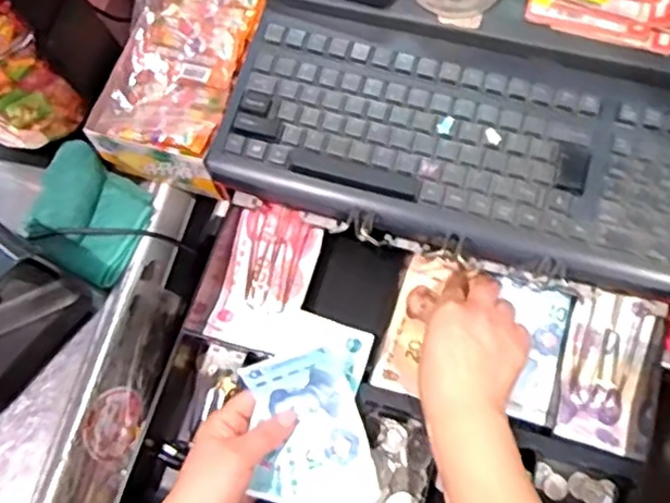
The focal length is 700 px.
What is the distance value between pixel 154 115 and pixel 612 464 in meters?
0.488

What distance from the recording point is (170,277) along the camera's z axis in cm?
70.9

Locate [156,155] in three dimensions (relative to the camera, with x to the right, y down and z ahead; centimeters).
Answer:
(-16.0, -8.7, 62.7)

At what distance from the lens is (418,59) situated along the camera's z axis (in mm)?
570

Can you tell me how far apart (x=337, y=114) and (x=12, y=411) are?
1.289 ft

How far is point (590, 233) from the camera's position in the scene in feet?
1.703

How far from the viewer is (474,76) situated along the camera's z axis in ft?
1.841

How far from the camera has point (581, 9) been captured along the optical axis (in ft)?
1.787

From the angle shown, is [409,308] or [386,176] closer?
[386,176]

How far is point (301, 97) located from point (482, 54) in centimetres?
15.3

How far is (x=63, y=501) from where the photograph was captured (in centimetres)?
60.3

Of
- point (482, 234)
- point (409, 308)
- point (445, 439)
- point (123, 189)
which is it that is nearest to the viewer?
point (445, 439)

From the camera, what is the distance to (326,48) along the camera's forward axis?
1.888 ft

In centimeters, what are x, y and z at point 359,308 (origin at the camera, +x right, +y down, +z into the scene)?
(2.3, 5.1, 63.4)

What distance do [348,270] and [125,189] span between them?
0.242m

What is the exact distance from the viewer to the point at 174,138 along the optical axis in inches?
24.78

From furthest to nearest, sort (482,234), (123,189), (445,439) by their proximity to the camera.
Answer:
(123,189) → (482,234) → (445,439)

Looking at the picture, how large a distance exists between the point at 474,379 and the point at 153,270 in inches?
13.15

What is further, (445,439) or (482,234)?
(482,234)

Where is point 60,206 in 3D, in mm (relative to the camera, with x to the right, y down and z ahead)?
(-259, -43, 668)

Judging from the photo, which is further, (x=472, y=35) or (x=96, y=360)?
(x=96, y=360)

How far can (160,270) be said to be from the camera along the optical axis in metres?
0.690

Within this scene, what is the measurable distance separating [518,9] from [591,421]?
1.126 feet
